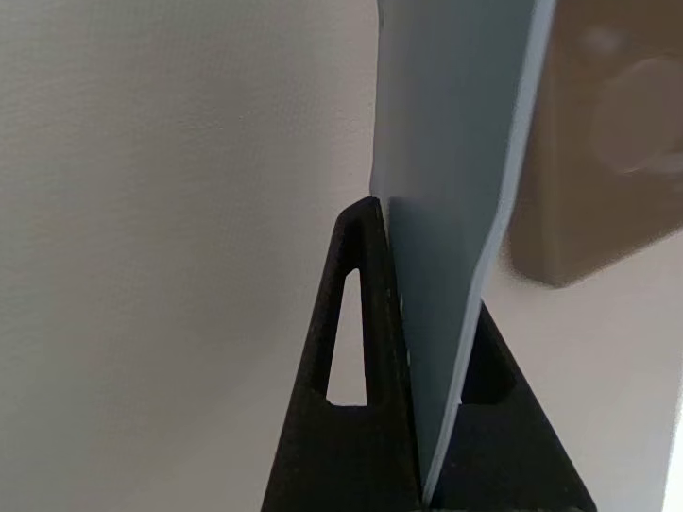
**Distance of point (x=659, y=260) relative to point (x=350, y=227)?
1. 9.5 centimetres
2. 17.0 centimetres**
2. 17.0 centimetres

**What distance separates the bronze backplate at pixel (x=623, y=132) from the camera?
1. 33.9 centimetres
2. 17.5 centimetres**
2. 17.5 centimetres

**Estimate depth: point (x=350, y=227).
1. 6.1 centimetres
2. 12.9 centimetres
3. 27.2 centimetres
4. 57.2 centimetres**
2. 12.9 centimetres

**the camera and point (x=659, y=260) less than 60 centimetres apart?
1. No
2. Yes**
2. Yes

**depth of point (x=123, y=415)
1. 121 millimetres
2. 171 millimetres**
2. 171 millimetres

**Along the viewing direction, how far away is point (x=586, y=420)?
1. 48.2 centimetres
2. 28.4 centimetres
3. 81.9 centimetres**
2. 28.4 centimetres

